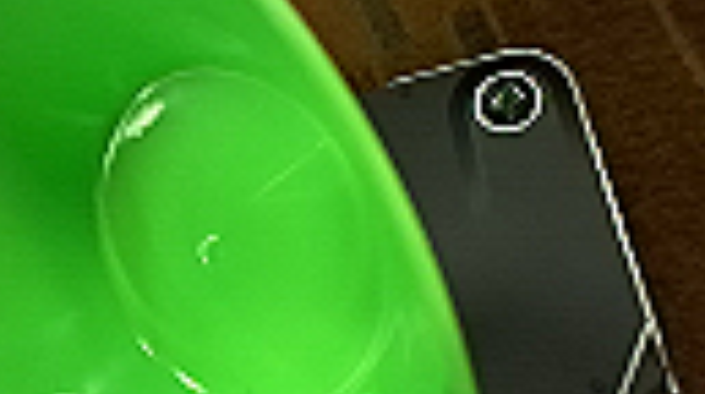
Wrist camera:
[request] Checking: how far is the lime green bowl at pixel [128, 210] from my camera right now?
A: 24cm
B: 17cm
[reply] B
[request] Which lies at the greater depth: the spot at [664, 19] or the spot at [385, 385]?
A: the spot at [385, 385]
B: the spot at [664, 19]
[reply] B
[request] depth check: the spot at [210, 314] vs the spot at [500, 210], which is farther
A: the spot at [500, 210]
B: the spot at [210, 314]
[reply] A
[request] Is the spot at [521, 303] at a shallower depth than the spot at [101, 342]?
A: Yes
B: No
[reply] B
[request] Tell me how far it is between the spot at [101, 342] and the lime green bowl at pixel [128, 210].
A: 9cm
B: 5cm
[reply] B
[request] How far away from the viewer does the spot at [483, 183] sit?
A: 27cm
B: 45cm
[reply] B
